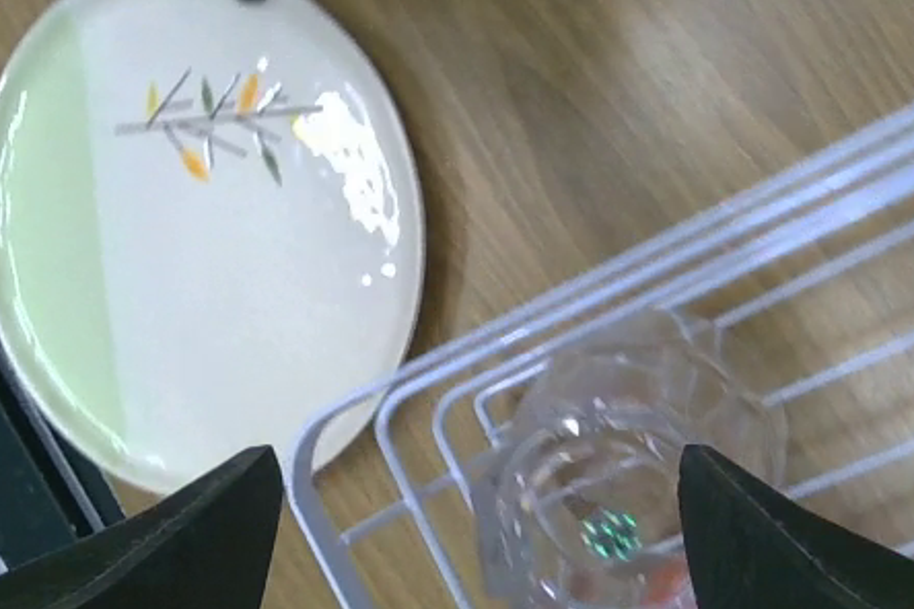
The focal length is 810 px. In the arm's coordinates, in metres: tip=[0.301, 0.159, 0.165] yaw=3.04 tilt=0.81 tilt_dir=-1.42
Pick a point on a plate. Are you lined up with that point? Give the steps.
Plate: at (200, 198)
Going straight down, the gripper lands at: (531, 424)
Error right in the image ~ -0.157 m
Error up in the image ~ 0.067 m
Image right, in the arm's axes = (cos(yaw), sin(yaw)) = (cos(3.04), sin(3.04)) = (-0.995, 0.101)
Image up, in the arm's axes = (-sin(yaw), cos(yaw)) = (-0.101, -0.995)
Move = error right * image right + error up * image up = -0.157 * (-0.995, 0.101) + 0.067 * (-0.101, -0.995) = (0.149, -0.083) m
Target = tip + move = (0.301, 0.159) + (0.149, -0.083) = (0.450, 0.076) m
Distance to move = sqrt(0.149**2 + (-0.083)**2) = 0.171 m
Lined up (within 0.02 m)? 0.171 >= 0.02, so no
